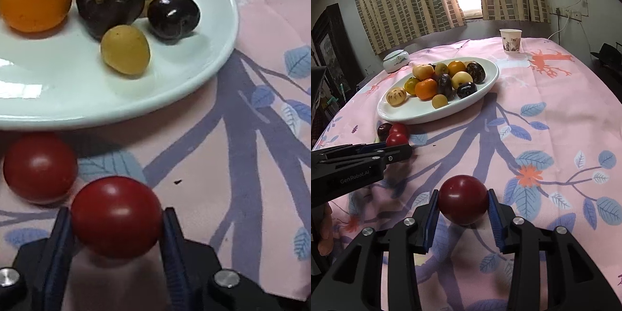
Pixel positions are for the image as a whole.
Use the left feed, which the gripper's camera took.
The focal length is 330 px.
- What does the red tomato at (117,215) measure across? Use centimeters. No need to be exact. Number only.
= 3
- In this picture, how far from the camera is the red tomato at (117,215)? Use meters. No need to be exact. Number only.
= 0.10
